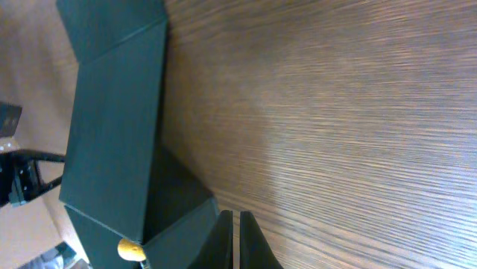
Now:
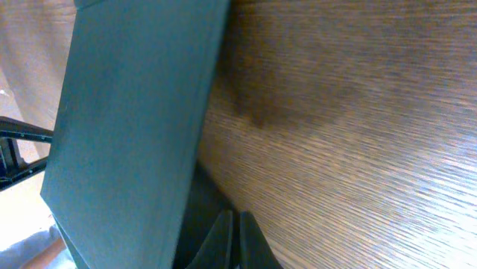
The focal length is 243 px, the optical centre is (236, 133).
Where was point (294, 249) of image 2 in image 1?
[233, 188]
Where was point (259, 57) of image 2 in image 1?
[186, 71]
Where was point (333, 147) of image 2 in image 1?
[230, 111]
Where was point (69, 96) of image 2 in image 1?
[77, 122]
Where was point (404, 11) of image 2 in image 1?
[234, 37]
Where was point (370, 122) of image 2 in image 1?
[239, 92]
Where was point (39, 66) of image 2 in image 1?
[47, 114]
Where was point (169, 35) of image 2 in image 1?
[136, 67]
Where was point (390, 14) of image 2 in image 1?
[230, 39]
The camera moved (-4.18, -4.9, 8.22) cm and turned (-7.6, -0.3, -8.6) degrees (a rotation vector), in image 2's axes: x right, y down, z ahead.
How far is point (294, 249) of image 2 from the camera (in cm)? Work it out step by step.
Match in image 1: (233, 188)
Lens distortion: small
Without the rotation = (233, 188) rotated by (7.6, 0.3, 8.6) degrees = (229, 154)
Shift in y = 154 - 249 = -95 px
Pixels from centre = 154 - 133 = 21 px
Depth = (focal length × move down - pixels from centre × move ahead) / shift = (243 × (-4.9) - 21 × 8.22) / (-95) = (-1190.7 - 172.62) / (-95) = -1363.32 / (-95) = 14.4 cm
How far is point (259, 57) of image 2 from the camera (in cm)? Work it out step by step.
Match in image 1: (186, 71)
Lens distortion: small
Without the rotation = (186, 71) rotated by (7.6, 0.3, 8.6) degrees = (198, 28)
Shift in x = 198 - 259 = -61 px
Pixels from centre = 198 - 236 = -38 px
Depth = (focal length × move right - pixels from centre × move ahead) / shift = (243 × (-4.18) - (-38) × 8.22) / (-61) = (-1015.74 - (-312.36)) / (-61) = -703.38 / (-61) = 11.5 cm
